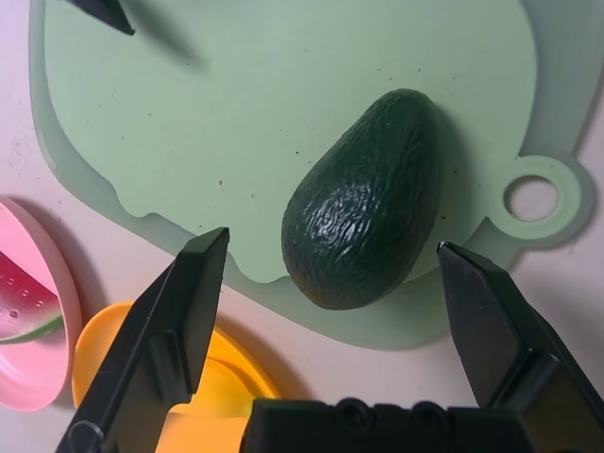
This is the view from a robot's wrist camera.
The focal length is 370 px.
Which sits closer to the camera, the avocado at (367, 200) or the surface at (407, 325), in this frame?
the avocado at (367, 200)
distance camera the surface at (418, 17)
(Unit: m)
0.157 metres
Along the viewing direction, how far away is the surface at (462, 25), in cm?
15.0 centimetres
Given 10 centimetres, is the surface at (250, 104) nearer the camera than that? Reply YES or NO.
NO
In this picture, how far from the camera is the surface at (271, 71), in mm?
191 millimetres
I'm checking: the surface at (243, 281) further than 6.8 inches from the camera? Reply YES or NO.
YES
